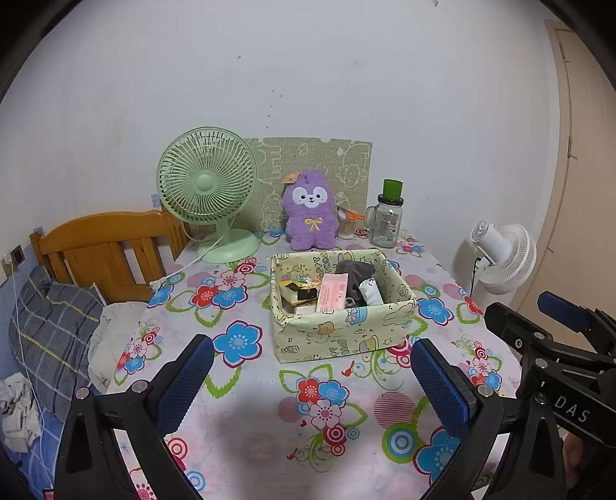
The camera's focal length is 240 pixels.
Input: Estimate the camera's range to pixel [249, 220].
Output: around 70.5 cm
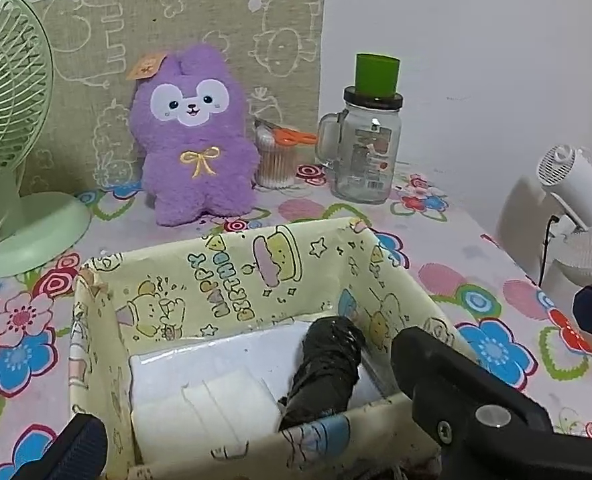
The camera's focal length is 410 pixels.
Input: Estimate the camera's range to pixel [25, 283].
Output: around 36.6 cm
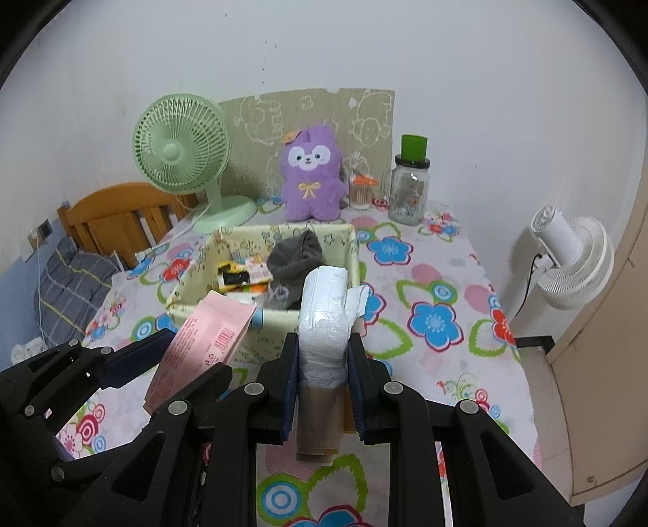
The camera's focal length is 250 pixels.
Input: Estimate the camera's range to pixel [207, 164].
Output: around 40.1 cm
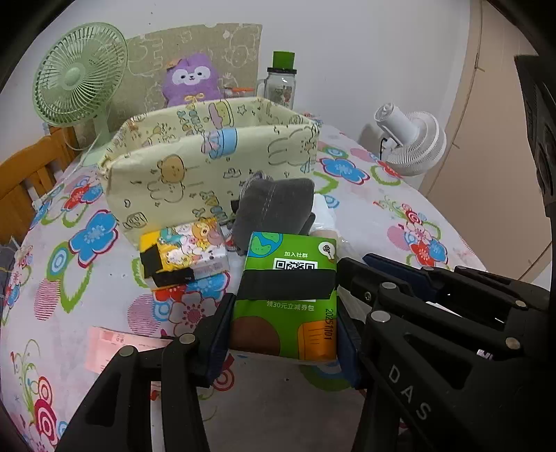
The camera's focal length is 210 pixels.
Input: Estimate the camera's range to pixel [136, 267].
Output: around 16.9 cm
